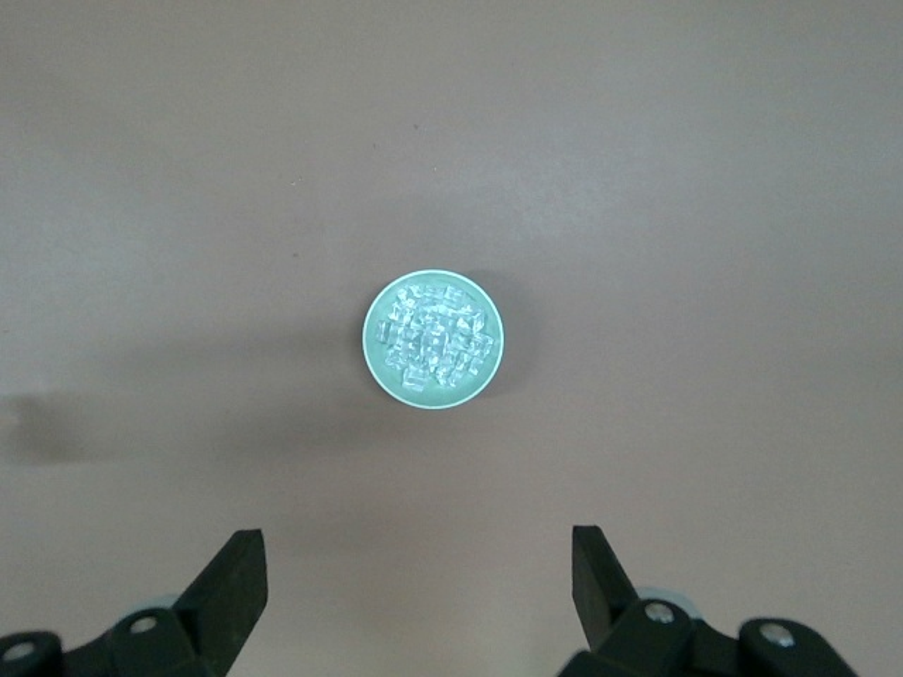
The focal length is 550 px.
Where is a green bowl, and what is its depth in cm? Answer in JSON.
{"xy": [433, 398], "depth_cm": 55.1}
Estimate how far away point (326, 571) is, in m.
0.619
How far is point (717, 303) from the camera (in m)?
0.566
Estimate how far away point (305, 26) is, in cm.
52.8
